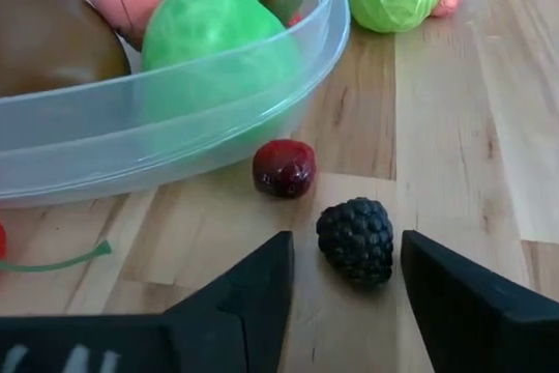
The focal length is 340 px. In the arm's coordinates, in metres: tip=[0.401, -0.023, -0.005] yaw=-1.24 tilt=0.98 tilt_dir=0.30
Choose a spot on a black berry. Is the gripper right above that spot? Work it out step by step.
Black berry: pixel (356, 238)
Spot straight below the gripper: (351, 245)
Gap right in the picture ≈ 0.000 m
Gap up in the picture ≈ -0.003 m
Picture right, in the arm's axes = (cos(yaw), sin(yaw)) = (cos(-1.24), sin(-1.24)) = (0.325, -0.946)
Picture up, in the arm's axes = (-sin(yaw), cos(yaw)) = (0.946, 0.325)
Move = gap right * picture right + gap up * picture up = 0.000 * (0.325, -0.946) + (-0.003) * (0.946, 0.325) = (-0.003, -0.001) m
Goal = tip + move = (0.401, -0.023) + (-0.003, -0.001) = (0.398, -0.024) m
Distance to move = sqrt((-0.003)^2 + (-0.001)^2) = 0.003 m
Lined up (within 0.02 m)? 0.003 < 0.02, so yes
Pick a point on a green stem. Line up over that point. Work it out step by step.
Green stem: pixel (45, 267)
Spot straight below the gripper: (351, 245)
Gap right in the picture ≈ -0.096 m
Gap up in the picture ≈ -0.008 m
Picture right, in the arm's axes = (cos(yaw), sin(yaw)) = (cos(-1.24), sin(-1.24)) = (0.325, -0.946)
Picture up, in the arm's axes = (-sin(yaw), cos(yaw)) = (0.946, 0.325)
Move = gap right * picture right + gap up * picture up = -0.096 * (0.325, -0.946) + (-0.008) * (0.946, 0.325) = (-0.039, 0.088) m
Goal = tip + move = (0.401, -0.023) + (-0.039, 0.088) = (0.362, 0.065) m
Distance to move = sqrt((-0.039)^2 + 0.088^2) = 0.096 m
Already lined up (within 0.02 m)? 0.096 >= 0.02, so no
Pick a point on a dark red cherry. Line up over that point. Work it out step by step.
Dark red cherry: pixel (284, 169)
Spot straight below the gripper: (351, 245)
Gap right in the picture ≈ -0.022 m
Gap up in the picture ≈ 0.021 m
Picture right, in the arm's axes = (cos(yaw), sin(yaw)) = (cos(-1.24), sin(-1.24)) = (0.325, -0.946)
Picture up, in the arm's axes = (-sin(yaw), cos(yaw)) = (0.946, 0.325)
Move = gap right * picture right + gap up * picture up = -0.022 * (0.325, -0.946) + 0.021 * (0.946, 0.325) = (0.013, 0.028) m
Goal = tip + move = (0.401, -0.023) + (0.013, 0.028) = (0.414, 0.005) m
Distance to move = sqrt(0.013^2 + 0.028^2) = 0.031 m
Already lined up (within 0.02 m)? 0.031 >= 0.02, so no
